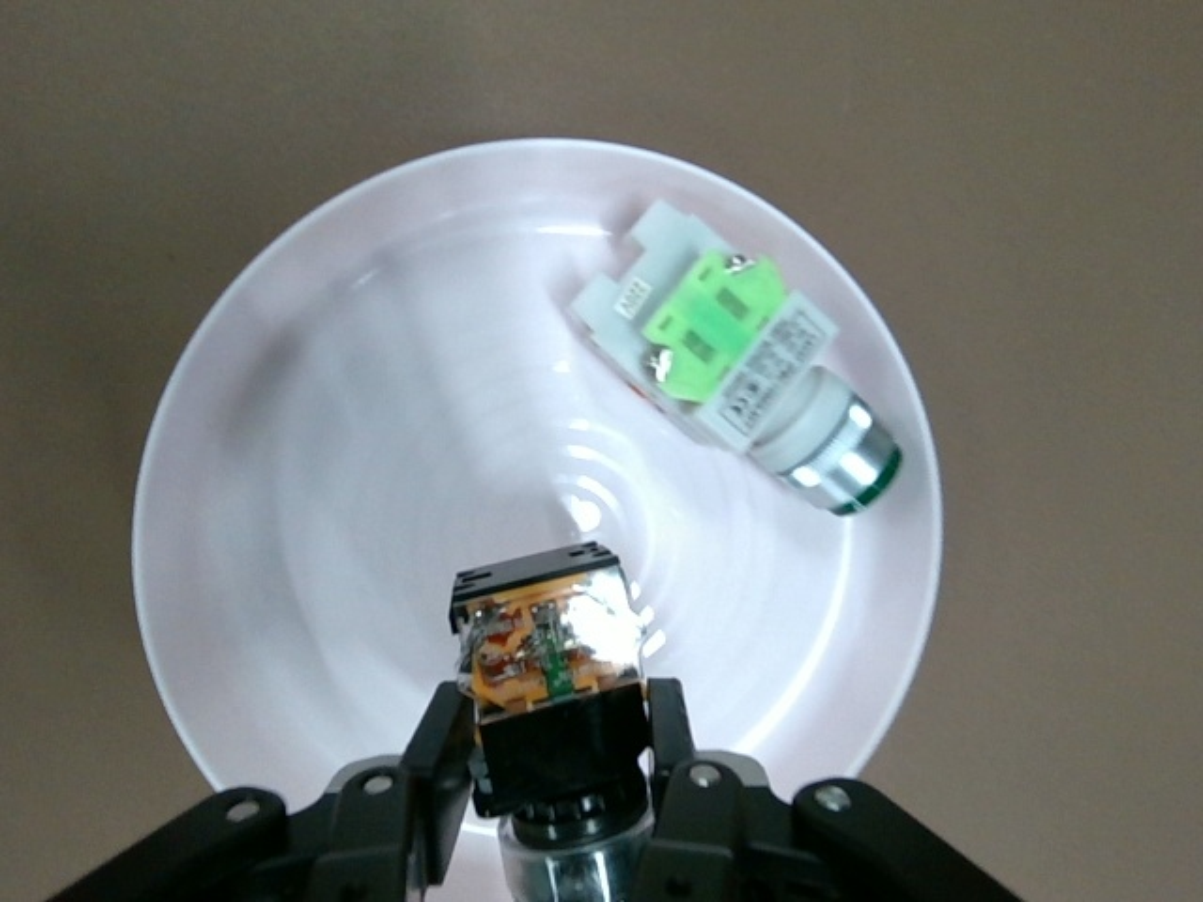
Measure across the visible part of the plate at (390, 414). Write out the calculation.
True size ≈ 18.0 cm
Edge pixels: (139, 481), (936, 460)
Apparent size = √((936 − 139)² + (481 − 460)²) = 797 px
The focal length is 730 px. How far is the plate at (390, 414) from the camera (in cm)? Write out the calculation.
Depth = focal length × true size / apparent size = 730 × 18.0 / 797 = 16.5 cm
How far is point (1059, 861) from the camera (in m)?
0.22
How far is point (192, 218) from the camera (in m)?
0.16
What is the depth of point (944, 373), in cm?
19.8
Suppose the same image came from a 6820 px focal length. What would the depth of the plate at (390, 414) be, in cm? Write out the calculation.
Depth = focal length × true size / apparent size = 6820 × 18.0 / 797 = 154.0 cm
